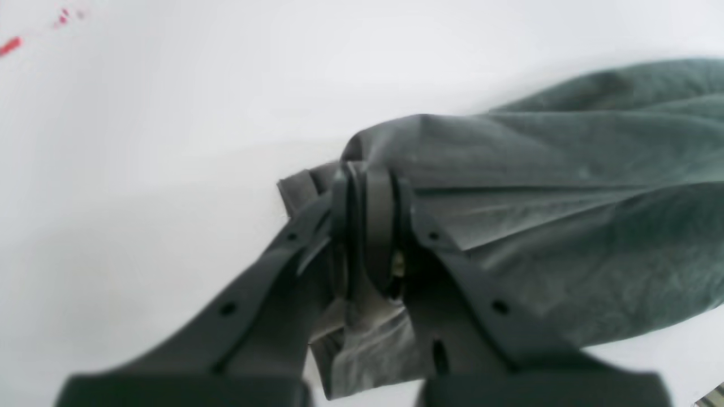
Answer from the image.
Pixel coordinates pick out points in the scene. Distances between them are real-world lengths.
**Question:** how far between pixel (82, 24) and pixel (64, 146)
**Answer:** about 2.7 inches

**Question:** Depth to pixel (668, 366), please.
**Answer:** about 8.0 inches

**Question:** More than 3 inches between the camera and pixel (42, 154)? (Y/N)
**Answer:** Y

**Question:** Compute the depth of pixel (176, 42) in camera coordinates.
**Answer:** about 6.5 inches

